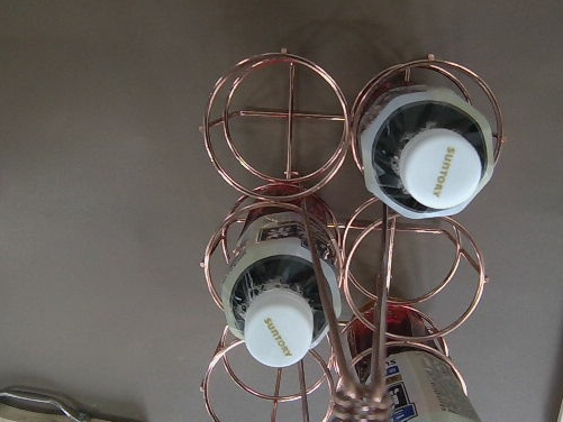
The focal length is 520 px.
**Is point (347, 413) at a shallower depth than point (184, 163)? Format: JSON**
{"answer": true}

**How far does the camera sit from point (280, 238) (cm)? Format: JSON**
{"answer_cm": 30.6}

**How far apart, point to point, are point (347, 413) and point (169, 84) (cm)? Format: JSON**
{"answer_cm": 33.9}

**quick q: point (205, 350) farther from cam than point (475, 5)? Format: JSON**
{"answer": true}

